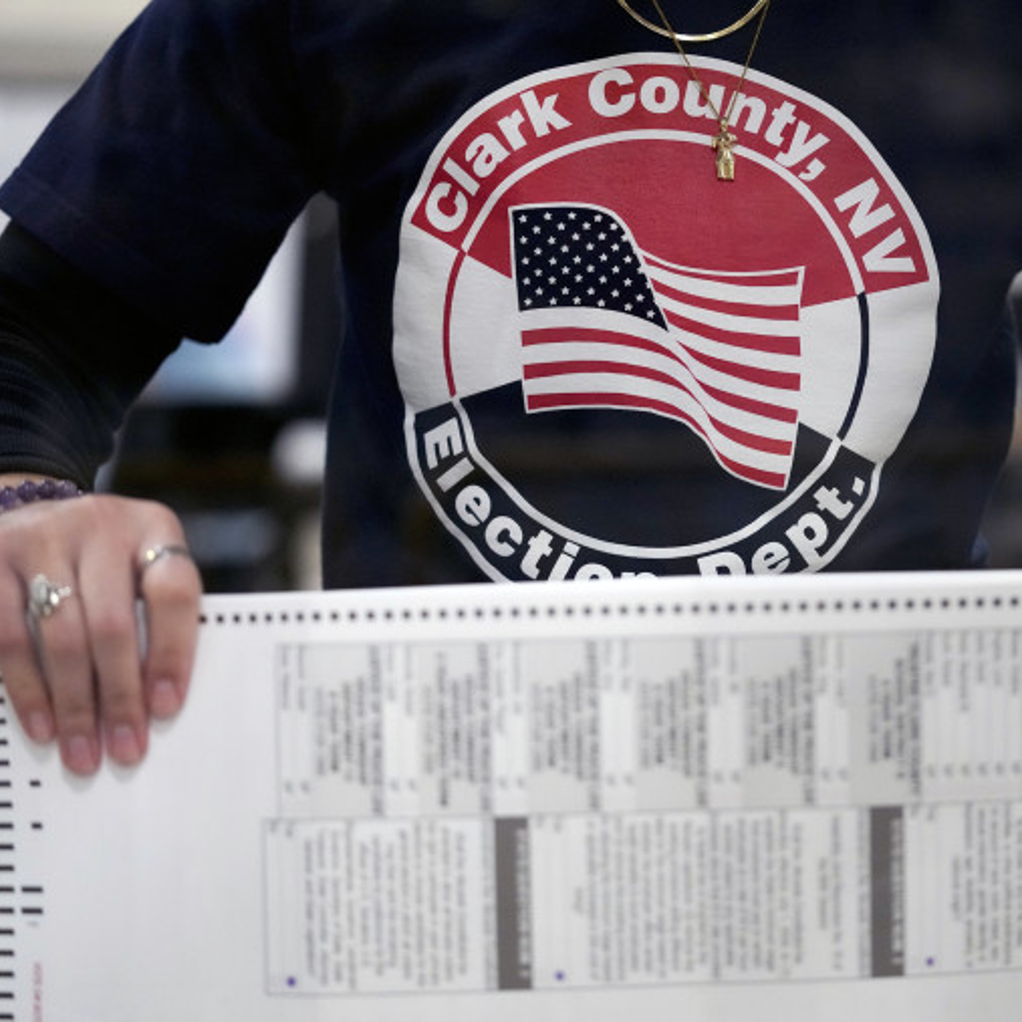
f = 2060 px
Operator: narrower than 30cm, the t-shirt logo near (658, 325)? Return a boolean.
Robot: true
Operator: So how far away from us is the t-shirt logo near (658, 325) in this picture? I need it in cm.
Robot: about 75.6cm
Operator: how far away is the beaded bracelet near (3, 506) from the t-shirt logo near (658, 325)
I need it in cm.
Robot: about 24.3cm
